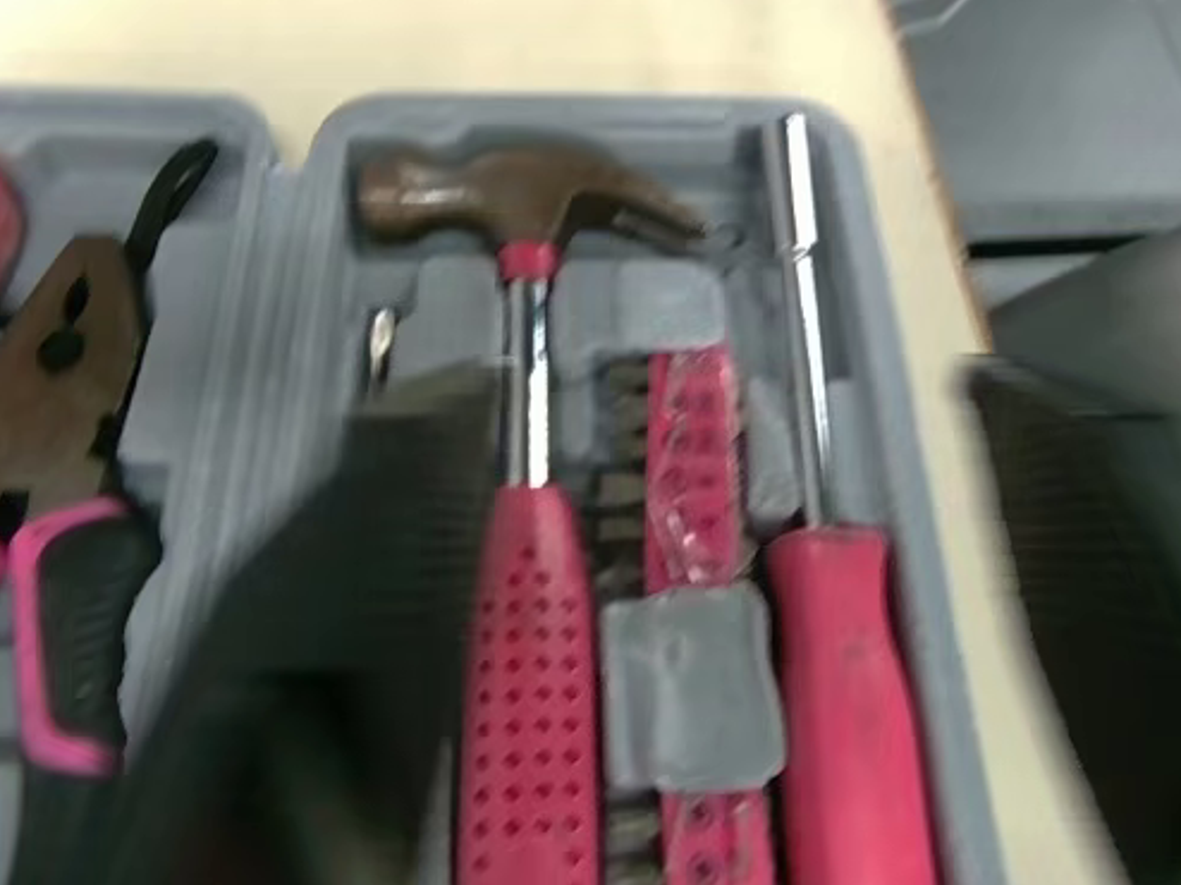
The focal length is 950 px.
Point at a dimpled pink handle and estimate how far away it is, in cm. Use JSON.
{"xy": [852, 783], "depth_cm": 15.2}
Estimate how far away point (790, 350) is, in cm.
19.5
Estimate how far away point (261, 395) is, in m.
0.17
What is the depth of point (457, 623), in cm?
8.6
